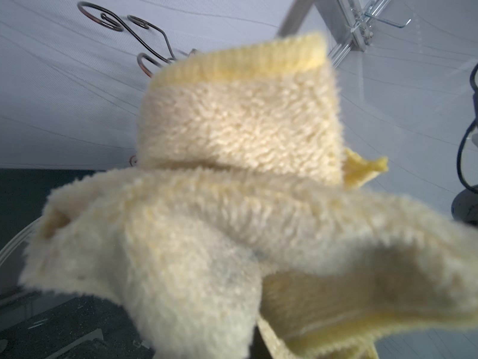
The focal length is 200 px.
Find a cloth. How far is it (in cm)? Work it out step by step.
Pixel: (203, 275)
Edge pixels: (264, 43), (264, 339)
Size in pixels = 339 − 43 = 296 px
Real size ≈ 8.3 cm
Distance = focal length × real size ÷ size in pixels = 200 × 8.3 ÷ 296 = 5.6 cm
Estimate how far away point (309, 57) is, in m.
0.048
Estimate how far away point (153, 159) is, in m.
0.060
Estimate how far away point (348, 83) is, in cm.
64.5
